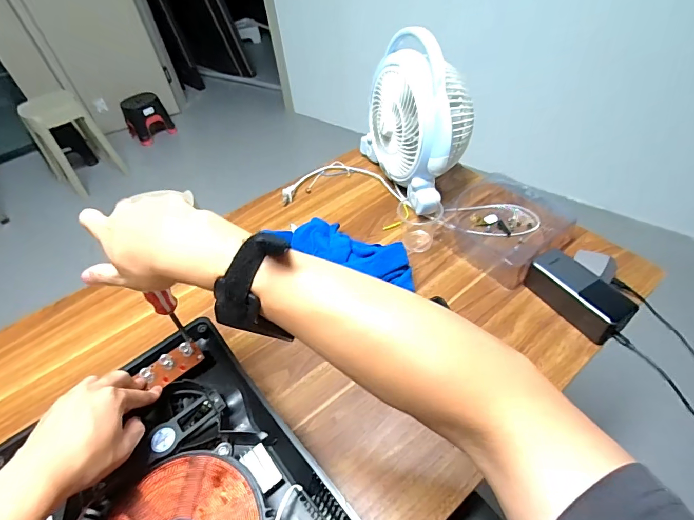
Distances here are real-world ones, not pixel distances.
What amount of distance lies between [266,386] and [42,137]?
203.7 centimetres

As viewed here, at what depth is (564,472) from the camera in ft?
0.614

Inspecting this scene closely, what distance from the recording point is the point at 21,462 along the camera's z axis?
1.020 feet

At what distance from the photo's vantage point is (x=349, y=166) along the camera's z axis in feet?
2.654

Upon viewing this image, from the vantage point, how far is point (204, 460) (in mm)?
396

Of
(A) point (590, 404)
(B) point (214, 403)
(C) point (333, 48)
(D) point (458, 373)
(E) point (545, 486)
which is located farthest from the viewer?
(C) point (333, 48)

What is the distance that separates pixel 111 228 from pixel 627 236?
6.232ft

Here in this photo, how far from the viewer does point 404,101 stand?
0.634 meters

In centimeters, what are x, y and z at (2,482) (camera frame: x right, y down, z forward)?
(-26.3, 17.0, 29.6)

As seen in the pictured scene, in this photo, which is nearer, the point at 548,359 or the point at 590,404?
the point at 548,359

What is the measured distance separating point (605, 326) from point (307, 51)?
7.867ft

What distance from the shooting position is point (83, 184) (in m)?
2.186

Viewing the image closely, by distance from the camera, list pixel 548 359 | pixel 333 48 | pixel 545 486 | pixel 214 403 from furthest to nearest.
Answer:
pixel 333 48 > pixel 548 359 > pixel 214 403 > pixel 545 486

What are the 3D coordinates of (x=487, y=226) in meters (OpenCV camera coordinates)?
(0.243, -0.058, 0.669)

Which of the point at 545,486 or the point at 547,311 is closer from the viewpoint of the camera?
the point at 545,486

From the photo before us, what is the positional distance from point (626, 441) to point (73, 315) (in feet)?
5.409

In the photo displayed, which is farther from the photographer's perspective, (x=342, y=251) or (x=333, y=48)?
(x=333, y=48)

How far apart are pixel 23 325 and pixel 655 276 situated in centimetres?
95.3

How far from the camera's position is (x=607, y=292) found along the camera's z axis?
0.499m

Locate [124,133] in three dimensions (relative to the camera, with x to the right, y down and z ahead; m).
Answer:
(-1.375, -0.784, 2.401)

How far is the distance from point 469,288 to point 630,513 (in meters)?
0.416

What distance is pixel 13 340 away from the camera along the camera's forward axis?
580 millimetres

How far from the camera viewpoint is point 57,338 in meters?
0.576
